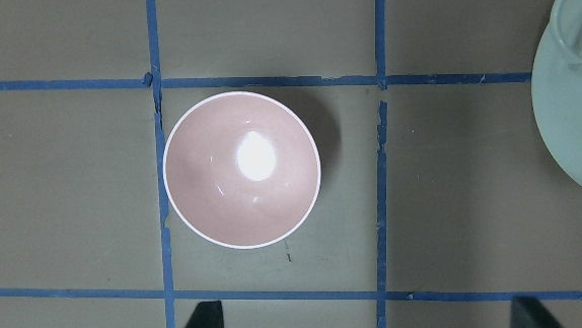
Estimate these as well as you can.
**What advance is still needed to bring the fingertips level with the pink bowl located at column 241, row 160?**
0.340 m.

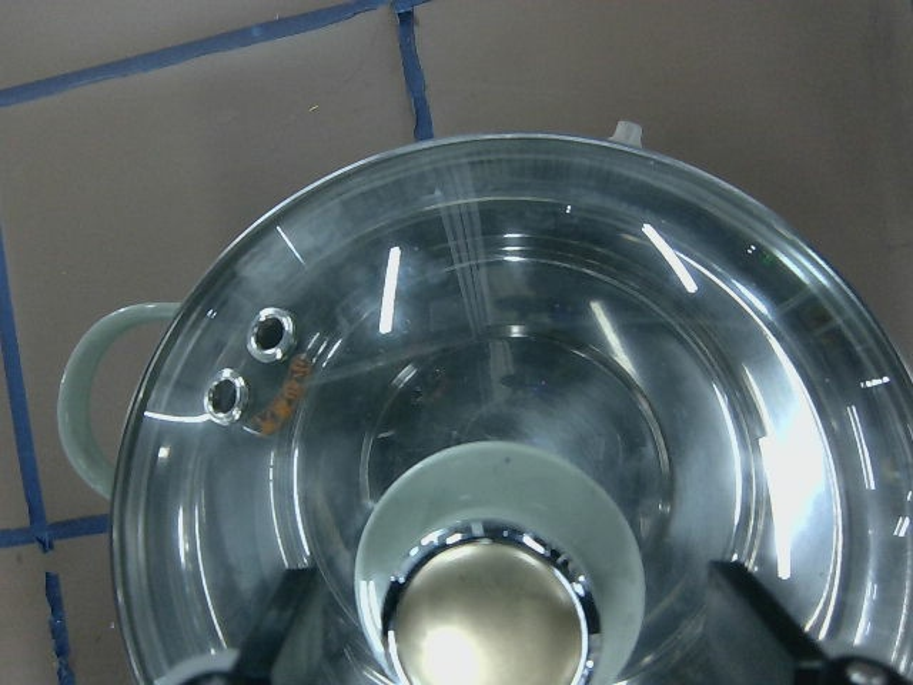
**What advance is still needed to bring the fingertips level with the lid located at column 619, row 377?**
0.116 m.

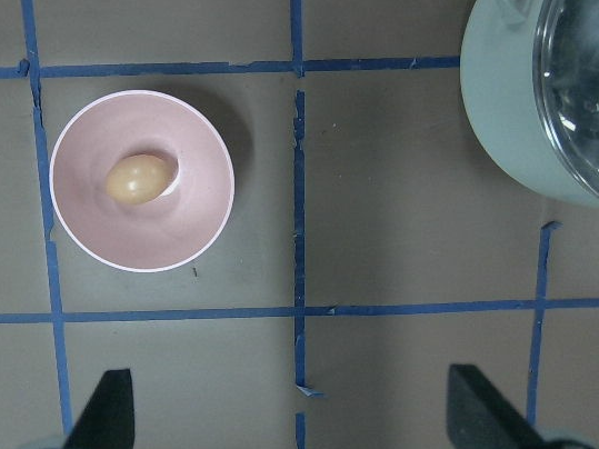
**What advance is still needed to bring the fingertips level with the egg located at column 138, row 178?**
0.291 m.

